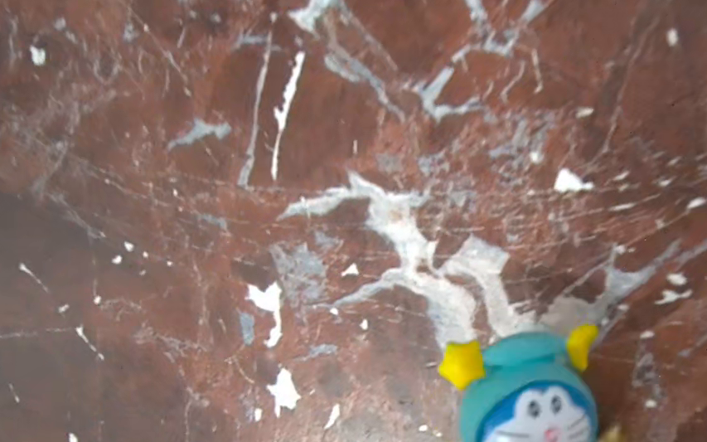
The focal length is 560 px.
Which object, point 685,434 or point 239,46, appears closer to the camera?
point 685,434

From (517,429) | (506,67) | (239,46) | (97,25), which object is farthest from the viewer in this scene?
(97,25)

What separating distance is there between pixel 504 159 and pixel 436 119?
0.02 metres

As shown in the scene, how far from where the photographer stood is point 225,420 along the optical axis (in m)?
0.17

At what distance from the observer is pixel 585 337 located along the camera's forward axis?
0.11 metres

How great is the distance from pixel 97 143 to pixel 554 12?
14.2 cm

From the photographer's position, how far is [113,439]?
0.20 meters

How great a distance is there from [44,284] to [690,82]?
200mm

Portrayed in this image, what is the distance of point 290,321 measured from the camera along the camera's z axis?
0.16 m

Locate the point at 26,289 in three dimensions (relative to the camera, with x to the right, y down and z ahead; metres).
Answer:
(-0.101, 0.023, 0.215)

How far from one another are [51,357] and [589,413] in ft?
0.58

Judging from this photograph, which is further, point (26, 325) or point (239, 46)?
point (26, 325)

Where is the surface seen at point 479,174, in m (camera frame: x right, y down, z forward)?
(0.031, -0.010, 0.136)

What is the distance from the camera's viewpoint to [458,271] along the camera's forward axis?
0.452 feet

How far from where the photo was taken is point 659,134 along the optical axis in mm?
114

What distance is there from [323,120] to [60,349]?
0.381ft

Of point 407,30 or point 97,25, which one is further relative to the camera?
point 97,25

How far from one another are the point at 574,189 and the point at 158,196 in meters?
0.12

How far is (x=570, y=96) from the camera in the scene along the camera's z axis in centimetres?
12.5

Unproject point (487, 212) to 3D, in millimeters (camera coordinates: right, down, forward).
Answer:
(33, -2, 134)

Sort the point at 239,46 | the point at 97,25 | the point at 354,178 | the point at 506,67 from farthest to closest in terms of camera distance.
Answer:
1. the point at 97,25
2. the point at 239,46
3. the point at 354,178
4. the point at 506,67

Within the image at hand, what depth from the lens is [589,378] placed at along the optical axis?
11.9 cm

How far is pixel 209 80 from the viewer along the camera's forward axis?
0.18 meters
